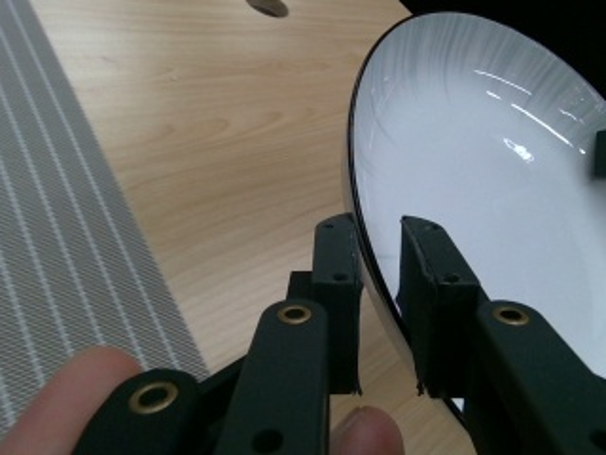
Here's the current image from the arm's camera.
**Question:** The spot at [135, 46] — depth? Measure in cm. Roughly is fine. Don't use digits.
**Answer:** Thirty-three centimetres.

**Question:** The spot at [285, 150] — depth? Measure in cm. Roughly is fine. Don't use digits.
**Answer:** Thirty-two centimetres.

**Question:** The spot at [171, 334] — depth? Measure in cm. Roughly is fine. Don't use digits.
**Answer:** Twenty-one centimetres.

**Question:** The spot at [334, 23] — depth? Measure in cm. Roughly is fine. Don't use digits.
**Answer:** Forty-eight centimetres.

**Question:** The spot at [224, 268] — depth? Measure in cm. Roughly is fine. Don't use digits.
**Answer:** Twenty-five centimetres.

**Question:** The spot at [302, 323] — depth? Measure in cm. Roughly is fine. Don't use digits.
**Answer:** Seven centimetres.

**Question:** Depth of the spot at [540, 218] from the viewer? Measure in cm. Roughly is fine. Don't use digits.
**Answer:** Seventeen centimetres.

